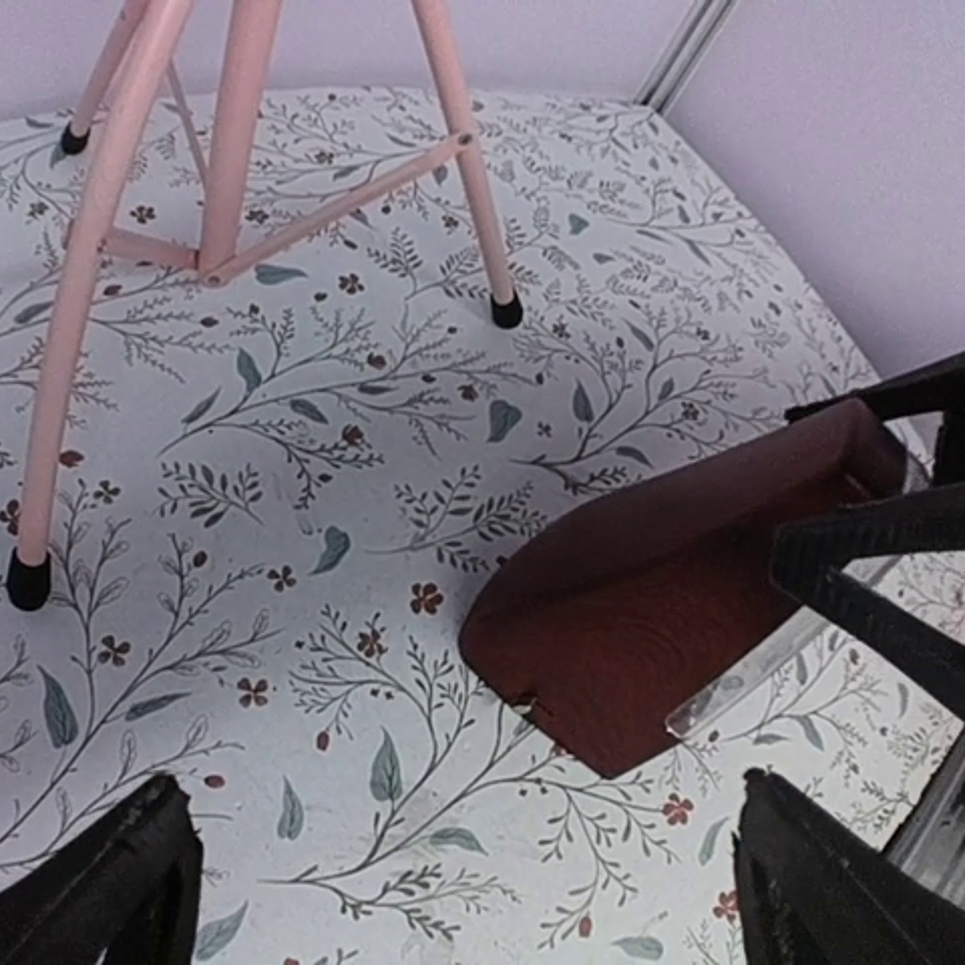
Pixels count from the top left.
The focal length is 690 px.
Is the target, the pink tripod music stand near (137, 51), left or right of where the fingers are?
left
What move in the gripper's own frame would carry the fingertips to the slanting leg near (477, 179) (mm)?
right: 5, up: 81, forward: 286
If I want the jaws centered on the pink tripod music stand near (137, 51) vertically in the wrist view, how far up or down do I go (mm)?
up: 131
